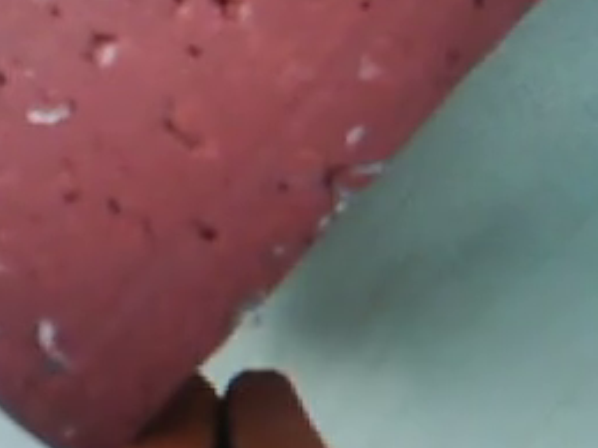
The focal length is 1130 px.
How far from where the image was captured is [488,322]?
5.86 inches

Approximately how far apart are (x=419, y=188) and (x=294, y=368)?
0.093ft

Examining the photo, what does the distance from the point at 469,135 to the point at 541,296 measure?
0.88 inches

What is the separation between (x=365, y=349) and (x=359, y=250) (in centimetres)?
1.3

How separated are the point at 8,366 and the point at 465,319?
68mm

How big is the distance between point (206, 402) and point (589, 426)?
6.2cm

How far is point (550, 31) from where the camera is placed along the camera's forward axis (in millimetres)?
149

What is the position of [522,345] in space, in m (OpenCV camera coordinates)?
(0.028, 0.015, 0.149)

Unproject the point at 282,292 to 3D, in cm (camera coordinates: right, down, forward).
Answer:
(-0.2, 0.9, 14.9)

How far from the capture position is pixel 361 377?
148mm

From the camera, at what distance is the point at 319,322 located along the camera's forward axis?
148 mm

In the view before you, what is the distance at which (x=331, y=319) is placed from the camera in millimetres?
148

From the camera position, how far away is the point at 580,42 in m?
0.149

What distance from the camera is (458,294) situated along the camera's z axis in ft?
0.488

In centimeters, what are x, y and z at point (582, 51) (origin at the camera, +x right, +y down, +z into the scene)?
(3.6, -2.2, 14.9)

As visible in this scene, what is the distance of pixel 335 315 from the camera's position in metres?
0.149

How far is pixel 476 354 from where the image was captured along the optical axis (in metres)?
0.149
